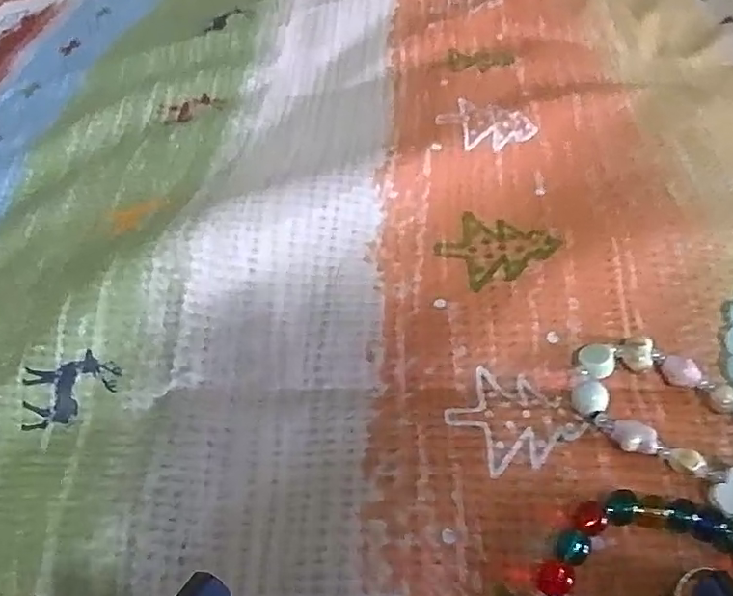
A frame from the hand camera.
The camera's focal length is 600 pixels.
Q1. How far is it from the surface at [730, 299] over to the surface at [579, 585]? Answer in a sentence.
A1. It comes to 4.5 inches.

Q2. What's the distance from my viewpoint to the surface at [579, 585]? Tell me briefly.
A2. About 5.0 inches from the camera.

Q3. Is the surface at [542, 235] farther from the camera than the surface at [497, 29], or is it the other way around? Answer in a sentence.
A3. The surface at [497, 29] is more distant.

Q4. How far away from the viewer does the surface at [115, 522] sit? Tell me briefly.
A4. 5.7 inches, roughly.

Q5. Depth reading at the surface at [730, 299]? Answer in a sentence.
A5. I'd estimate 7.0 inches.

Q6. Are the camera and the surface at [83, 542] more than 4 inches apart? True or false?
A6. true

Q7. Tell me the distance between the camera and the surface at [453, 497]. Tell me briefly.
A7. About 5.7 inches.

